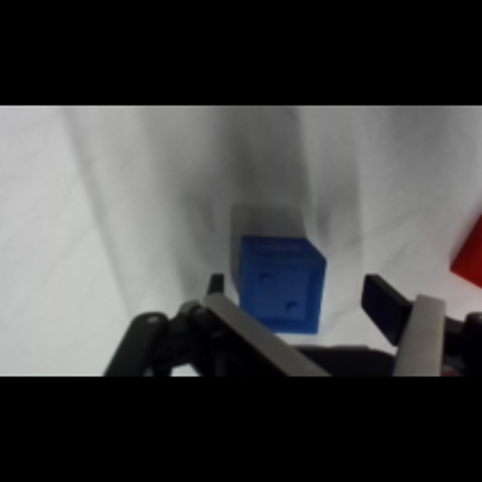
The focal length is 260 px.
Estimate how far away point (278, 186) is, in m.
0.205
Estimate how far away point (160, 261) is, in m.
0.222
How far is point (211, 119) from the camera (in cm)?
19.2
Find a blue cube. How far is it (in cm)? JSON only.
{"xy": [282, 280], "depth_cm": 17.4}
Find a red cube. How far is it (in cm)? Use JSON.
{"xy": [468, 265], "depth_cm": 21.4}
